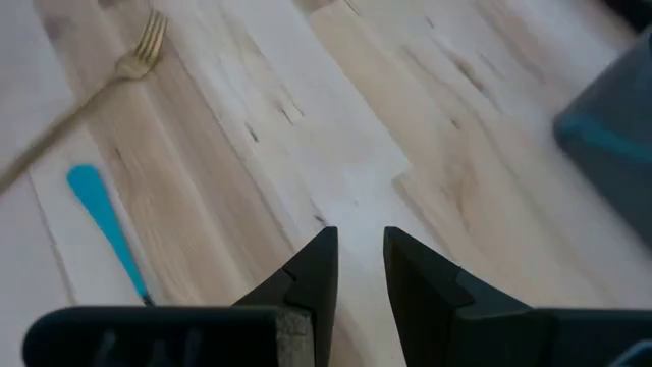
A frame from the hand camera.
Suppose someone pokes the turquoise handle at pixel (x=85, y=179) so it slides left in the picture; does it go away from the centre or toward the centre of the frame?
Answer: away from the centre
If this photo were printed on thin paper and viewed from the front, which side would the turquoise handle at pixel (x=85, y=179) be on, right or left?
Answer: left
